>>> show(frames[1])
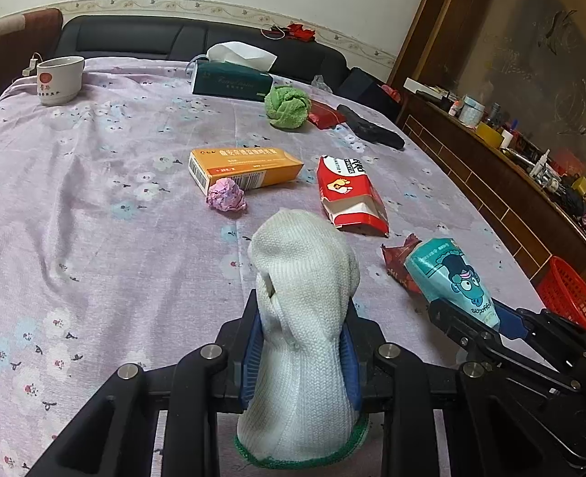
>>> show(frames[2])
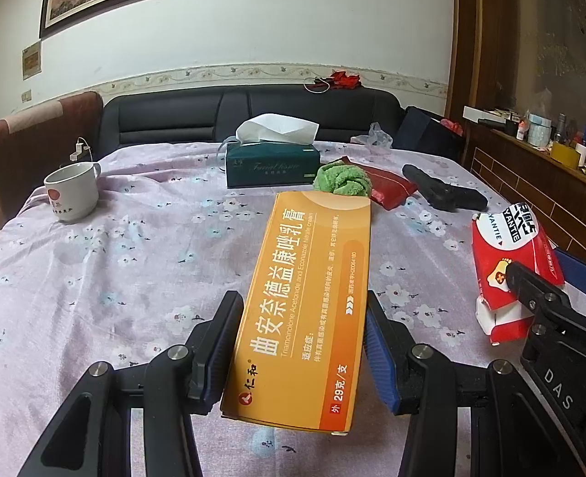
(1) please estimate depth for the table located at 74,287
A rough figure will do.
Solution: 0.21 metres
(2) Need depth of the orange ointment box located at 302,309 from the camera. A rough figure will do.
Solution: 0.10 metres
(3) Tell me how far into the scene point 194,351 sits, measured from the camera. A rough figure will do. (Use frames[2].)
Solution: 0.08 metres
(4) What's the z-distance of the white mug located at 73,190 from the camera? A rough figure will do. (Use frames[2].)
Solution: 0.29 metres
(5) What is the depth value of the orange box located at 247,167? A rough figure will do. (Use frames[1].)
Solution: 0.24 metres
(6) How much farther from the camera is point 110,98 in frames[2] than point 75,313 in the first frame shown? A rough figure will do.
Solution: 1.33 metres
